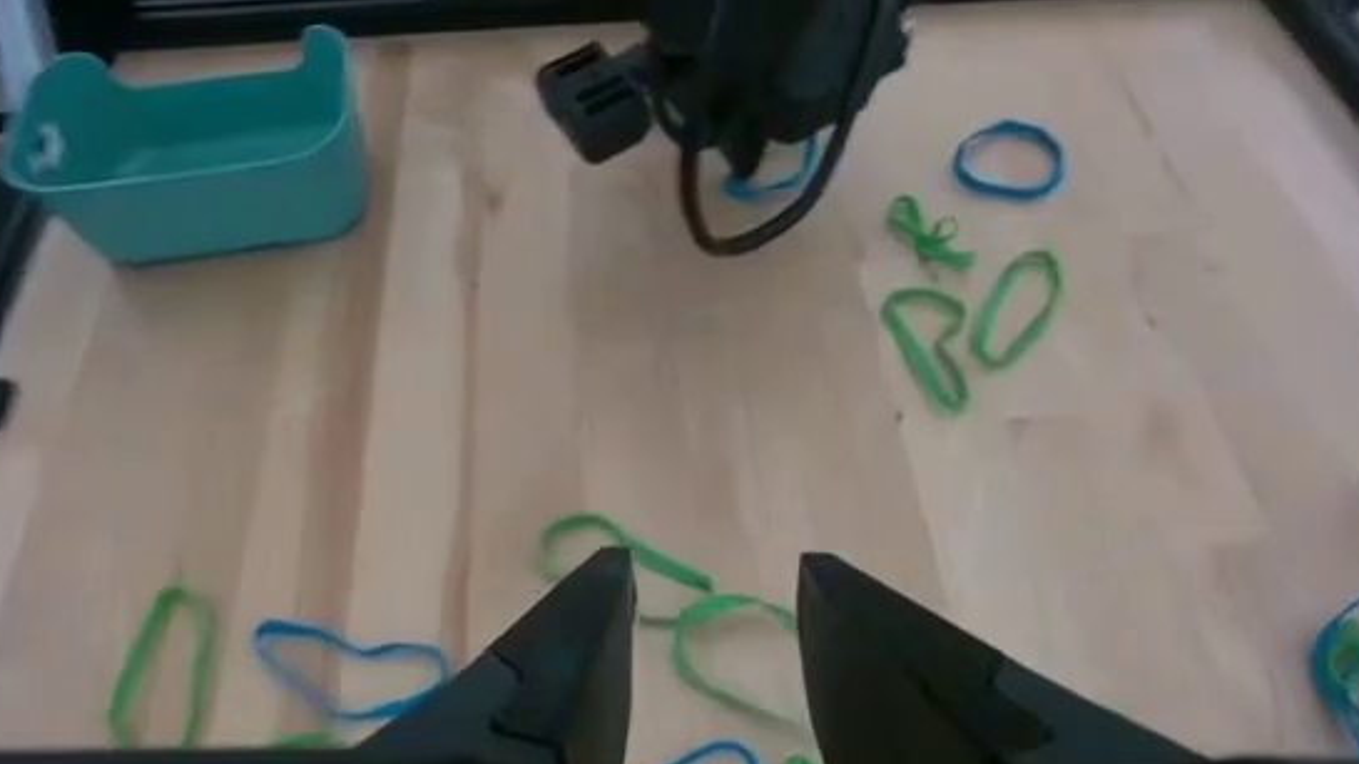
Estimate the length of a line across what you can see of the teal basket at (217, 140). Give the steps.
Actual size ≈ 15.6 cm
Opposite edges: (1, 171), (360, 129)
Size in the image = √((360 - 1)² + (171 - 129)²) = 361 px
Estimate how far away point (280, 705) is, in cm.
29.6
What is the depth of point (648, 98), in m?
0.349
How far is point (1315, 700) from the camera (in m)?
0.293
